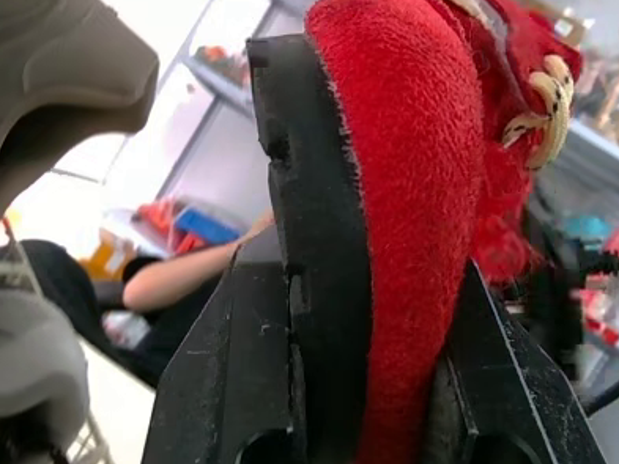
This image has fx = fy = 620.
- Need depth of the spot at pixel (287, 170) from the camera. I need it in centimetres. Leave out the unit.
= 7.0
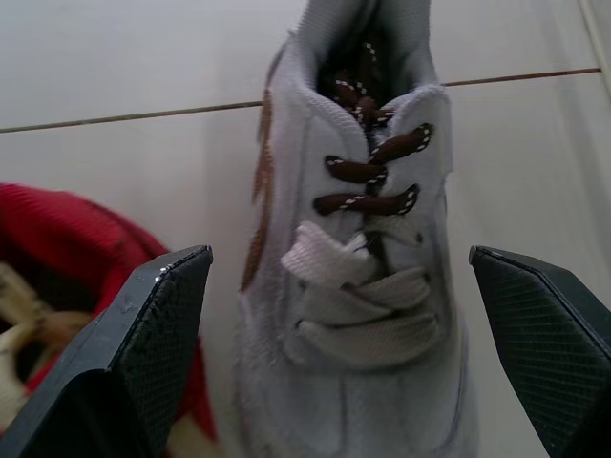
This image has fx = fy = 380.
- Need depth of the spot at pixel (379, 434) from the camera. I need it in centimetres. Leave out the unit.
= 10.4
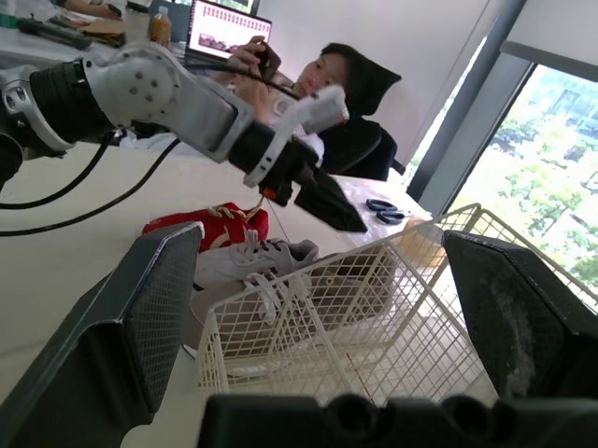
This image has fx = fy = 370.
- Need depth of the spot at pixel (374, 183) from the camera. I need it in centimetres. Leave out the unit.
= 88.7
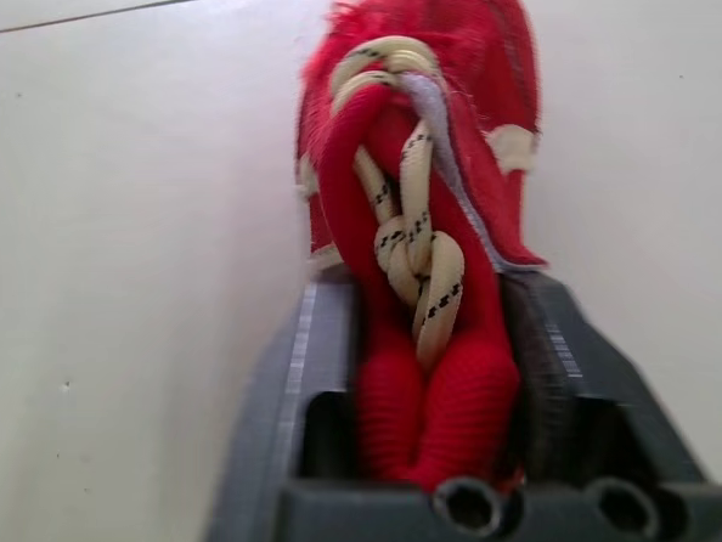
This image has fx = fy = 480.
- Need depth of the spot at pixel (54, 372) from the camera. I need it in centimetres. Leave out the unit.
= 11.9
